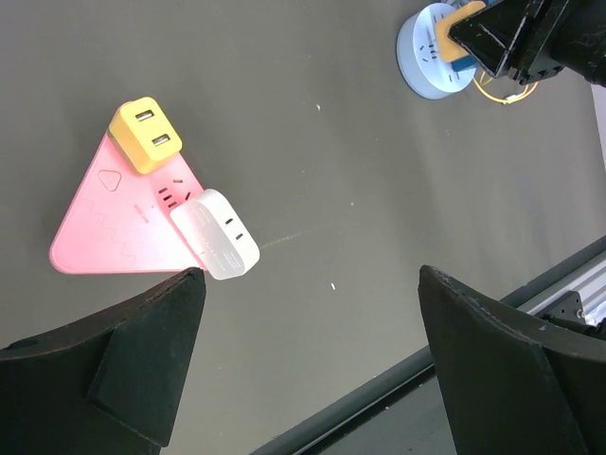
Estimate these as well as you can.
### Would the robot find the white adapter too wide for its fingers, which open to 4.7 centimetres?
Yep.

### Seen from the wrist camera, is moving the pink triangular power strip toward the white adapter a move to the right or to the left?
Right.

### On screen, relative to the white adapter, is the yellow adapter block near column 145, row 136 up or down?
Up.

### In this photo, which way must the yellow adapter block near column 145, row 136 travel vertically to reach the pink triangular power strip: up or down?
Down.

